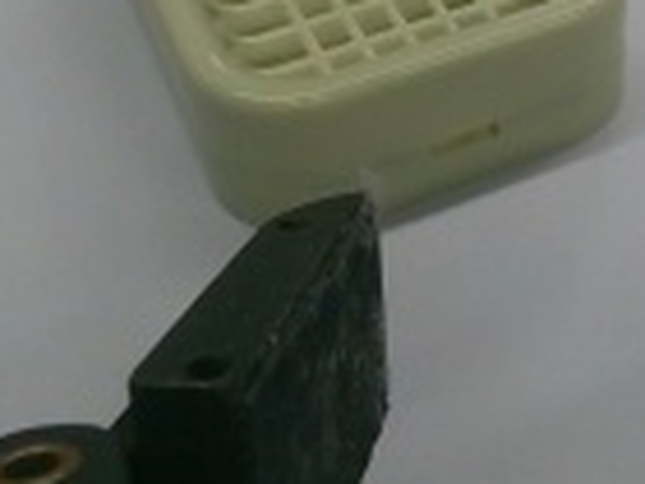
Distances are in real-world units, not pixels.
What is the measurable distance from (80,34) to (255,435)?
17.2cm

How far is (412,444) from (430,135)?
0.054 metres

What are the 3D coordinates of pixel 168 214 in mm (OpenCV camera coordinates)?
(-27, -5, 196)

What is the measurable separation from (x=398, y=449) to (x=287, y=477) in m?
0.087

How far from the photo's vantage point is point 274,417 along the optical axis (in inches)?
2.99

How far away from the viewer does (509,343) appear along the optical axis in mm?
170

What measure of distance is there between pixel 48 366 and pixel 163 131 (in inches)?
2.06

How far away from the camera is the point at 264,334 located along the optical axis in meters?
0.078

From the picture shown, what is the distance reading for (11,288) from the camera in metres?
0.191

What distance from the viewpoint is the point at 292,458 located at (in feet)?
0.259

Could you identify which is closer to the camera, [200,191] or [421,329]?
[421,329]

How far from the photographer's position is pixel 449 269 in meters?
0.181

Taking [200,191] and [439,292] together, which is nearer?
[439,292]

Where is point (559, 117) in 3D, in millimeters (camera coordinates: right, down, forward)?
(45, -24, 187)

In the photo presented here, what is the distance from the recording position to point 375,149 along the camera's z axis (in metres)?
0.178

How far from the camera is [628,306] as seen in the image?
0.171 m

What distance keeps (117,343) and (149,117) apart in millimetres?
51

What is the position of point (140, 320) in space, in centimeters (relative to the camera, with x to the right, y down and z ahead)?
(-2.9, 1.3, 18.3)

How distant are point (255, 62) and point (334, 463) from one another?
0.122 metres

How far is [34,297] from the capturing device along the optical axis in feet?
0.621
